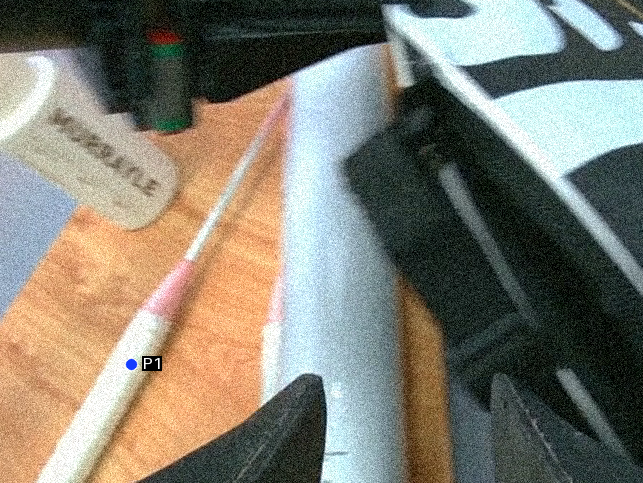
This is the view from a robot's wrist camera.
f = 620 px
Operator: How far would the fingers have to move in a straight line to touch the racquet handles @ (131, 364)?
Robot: About 317 mm
